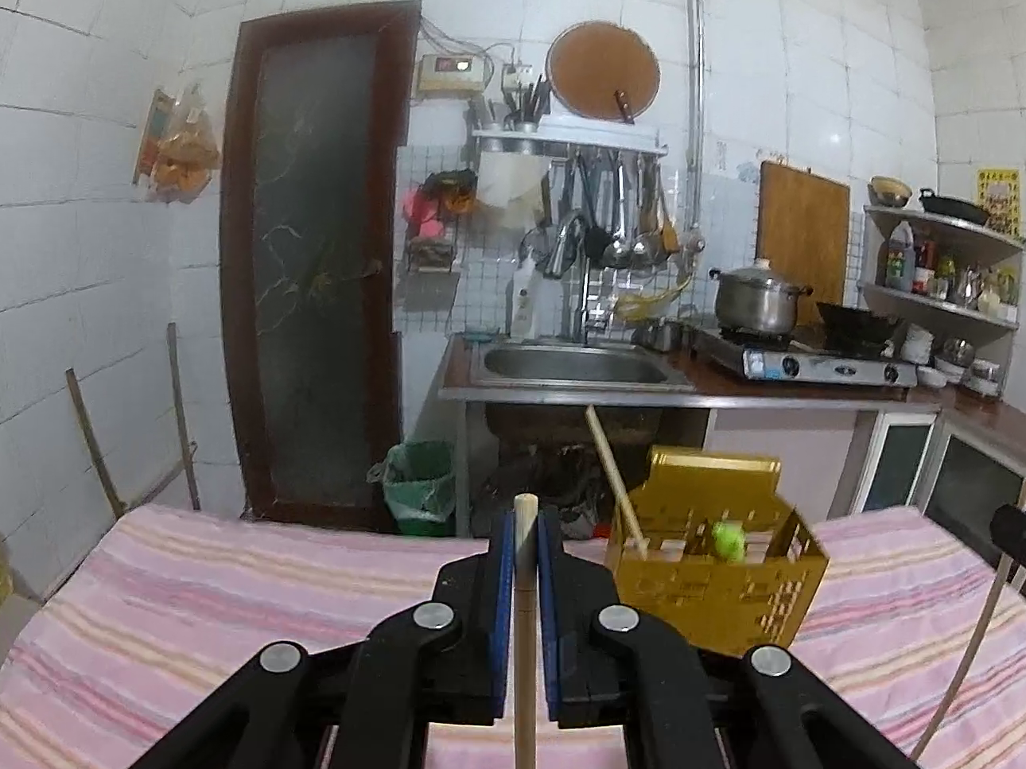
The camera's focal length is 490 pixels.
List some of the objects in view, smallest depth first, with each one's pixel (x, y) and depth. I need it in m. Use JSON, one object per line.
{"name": "green object", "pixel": [728, 538], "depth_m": 0.275}
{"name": "yellow plastic basket", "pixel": [718, 606], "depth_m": 0.294}
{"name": "gas stove", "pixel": [804, 357], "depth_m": 1.149}
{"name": "stainless steel pot", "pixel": [755, 299], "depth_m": 1.201}
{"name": "metal sink", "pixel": [610, 367], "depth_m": 1.283}
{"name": "black wok", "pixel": [848, 327], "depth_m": 1.293}
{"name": "stainless steel pot", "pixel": [666, 336], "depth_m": 1.493}
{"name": "green trash bin", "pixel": [417, 479], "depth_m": 1.500}
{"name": "wooden cutting board", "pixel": [803, 223], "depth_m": 1.512}

